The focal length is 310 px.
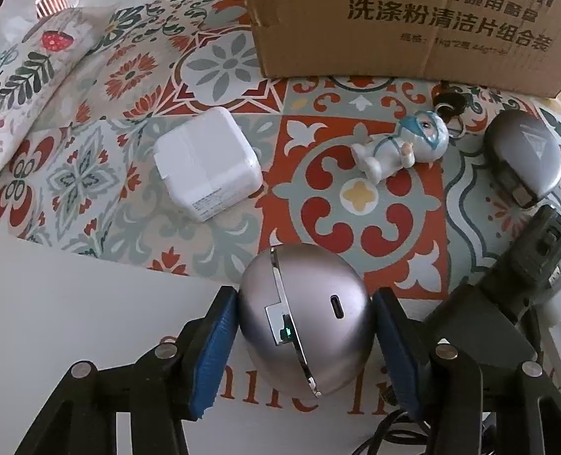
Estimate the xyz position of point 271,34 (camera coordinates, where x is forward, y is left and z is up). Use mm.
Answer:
(141, 7, 104)

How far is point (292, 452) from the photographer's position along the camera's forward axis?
11.2cm

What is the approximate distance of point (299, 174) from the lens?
0.158 meters

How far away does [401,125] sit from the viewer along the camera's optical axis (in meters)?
0.134

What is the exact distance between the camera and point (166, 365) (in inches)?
2.83

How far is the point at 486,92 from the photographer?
6.45 inches

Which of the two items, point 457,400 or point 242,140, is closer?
point 457,400

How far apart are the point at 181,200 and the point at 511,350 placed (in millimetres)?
154

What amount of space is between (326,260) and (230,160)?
0.061 metres

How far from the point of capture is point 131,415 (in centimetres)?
5.4

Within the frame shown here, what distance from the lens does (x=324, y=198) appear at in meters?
0.151

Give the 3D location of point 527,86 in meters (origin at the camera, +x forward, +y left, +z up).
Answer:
(0.150, -0.179, 0.103)

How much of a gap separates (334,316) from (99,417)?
0.083 m

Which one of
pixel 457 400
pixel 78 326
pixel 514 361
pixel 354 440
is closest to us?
pixel 457 400

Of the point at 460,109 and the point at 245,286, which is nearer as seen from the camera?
the point at 245,286

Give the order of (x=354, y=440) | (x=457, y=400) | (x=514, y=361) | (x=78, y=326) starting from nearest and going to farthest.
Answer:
1. (x=457, y=400)
2. (x=514, y=361)
3. (x=354, y=440)
4. (x=78, y=326)

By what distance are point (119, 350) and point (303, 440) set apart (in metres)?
0.104

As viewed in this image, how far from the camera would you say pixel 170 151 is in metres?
0.137

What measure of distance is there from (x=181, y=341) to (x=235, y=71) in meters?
0.179

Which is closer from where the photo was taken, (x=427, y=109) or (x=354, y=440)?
(x=354, y=440)

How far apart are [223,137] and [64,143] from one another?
164 mm

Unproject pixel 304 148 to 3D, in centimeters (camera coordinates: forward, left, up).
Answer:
(16.3, -1.3, 4.4)

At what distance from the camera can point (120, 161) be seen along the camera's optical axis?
0.178m
